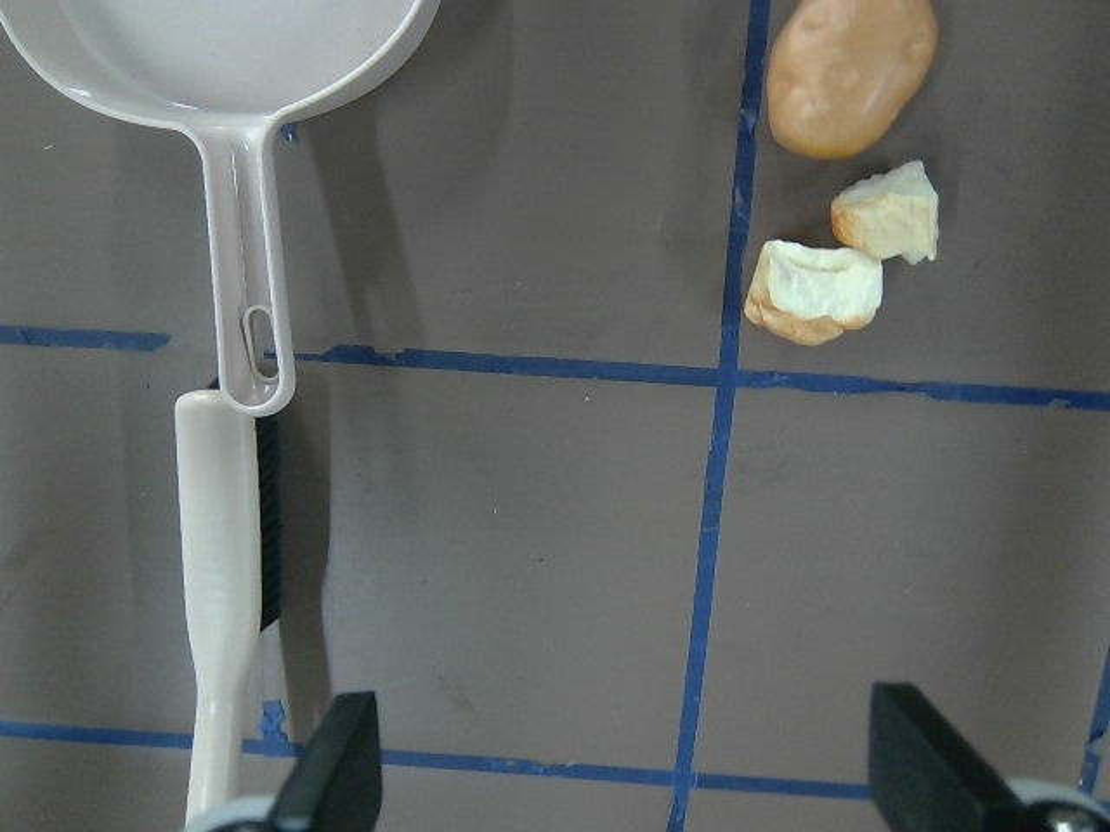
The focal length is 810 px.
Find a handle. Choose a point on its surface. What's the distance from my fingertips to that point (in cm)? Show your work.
Where the fingertips would meet: pixel (618, 708), depth: about 16.0 cm
Handle: pixel (236, 155), depth: about 34.3 cm
Forward = object depth - fingertip depth = 34.3 - 16.0 = 18.3 cm
Right of the fingertips: about -14.9 cm
Down from the fingertips: about -17.0 cm
Straight-line distance = sqrt(forward^2 + right^2 + down^2) = sqrt(18.3^2 + (-14.9)^2 + (-17.0)^2) = 29.1 cm
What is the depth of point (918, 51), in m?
0.35
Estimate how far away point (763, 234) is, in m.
0.41
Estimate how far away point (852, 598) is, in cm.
45.5
